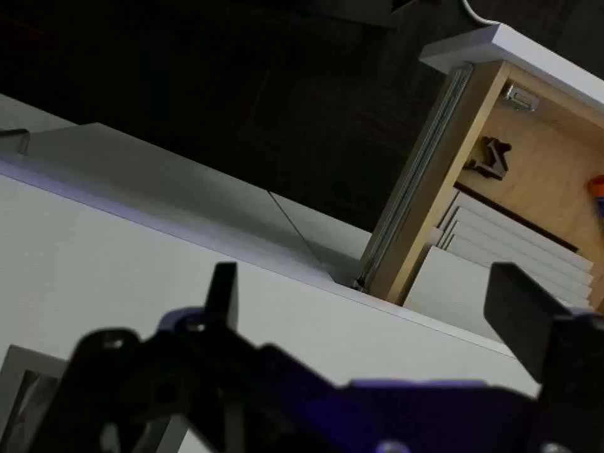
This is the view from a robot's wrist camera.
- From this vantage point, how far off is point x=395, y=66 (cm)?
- Point x=395, y=66 is at a depth of 131.2 centimeters.
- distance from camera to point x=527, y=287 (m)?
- The camera sees point x=527, y=287 at a depth of 0.142 meters.
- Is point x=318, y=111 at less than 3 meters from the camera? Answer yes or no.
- Yes.
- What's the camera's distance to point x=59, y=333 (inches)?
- The range from the camera to point x=59, y=333 is 14.4 inches.
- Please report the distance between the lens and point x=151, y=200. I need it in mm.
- In camera coordinates, point x=151, y=200 has a depth of 523 millimeters.
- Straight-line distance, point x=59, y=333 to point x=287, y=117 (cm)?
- The straight-line distance between point x=59, y=333 and point x=287, y=117 is 99.9 centimeters.
